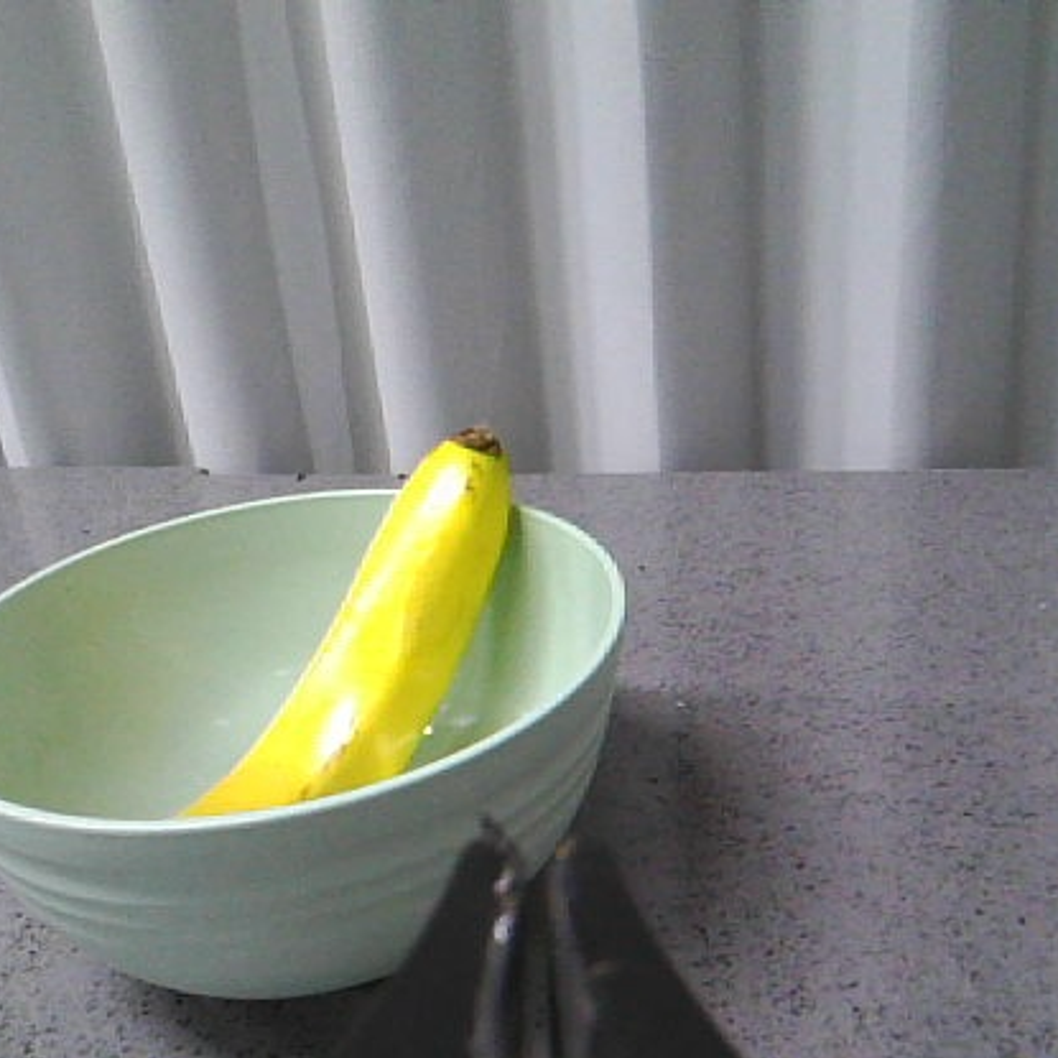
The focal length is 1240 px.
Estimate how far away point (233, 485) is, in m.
0.76
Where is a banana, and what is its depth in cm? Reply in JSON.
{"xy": [347, 727], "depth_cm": 38.1}
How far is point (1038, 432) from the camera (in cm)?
66.9
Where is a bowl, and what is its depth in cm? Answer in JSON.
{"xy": [110, 687], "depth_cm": 41.1}
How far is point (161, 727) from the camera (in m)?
0.42
